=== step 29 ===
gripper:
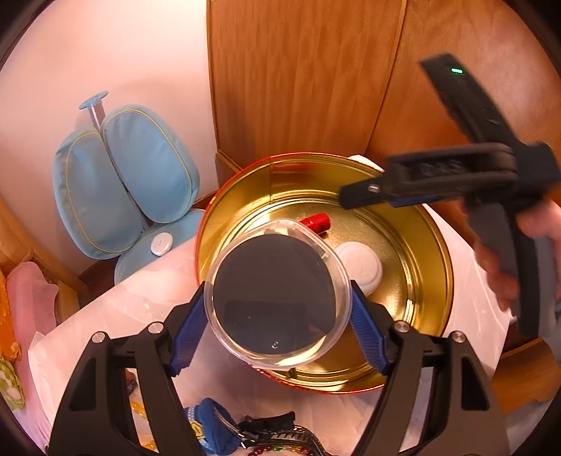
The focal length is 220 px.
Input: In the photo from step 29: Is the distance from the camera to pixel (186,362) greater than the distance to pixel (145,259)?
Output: no
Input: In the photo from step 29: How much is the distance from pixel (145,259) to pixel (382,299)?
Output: 651 mm
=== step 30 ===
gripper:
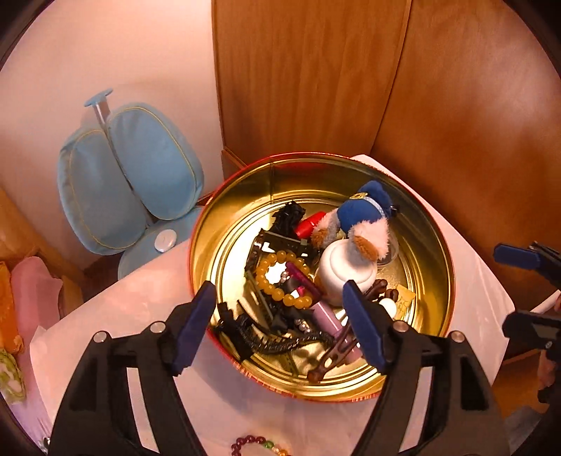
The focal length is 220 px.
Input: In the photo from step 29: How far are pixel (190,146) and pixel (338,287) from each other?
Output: 1025 mm
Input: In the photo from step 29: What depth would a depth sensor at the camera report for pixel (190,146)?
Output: 916 mm
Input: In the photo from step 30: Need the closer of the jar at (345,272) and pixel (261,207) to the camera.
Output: the jar at (345,272)
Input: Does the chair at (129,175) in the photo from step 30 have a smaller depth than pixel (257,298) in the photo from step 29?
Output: no
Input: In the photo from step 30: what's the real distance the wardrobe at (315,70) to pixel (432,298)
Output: 490 mm
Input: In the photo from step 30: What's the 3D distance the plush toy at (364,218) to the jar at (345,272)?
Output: 59 mm
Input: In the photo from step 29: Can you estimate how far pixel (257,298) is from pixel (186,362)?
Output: 46 mm
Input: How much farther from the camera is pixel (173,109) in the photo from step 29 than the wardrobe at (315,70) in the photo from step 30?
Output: 334 mm
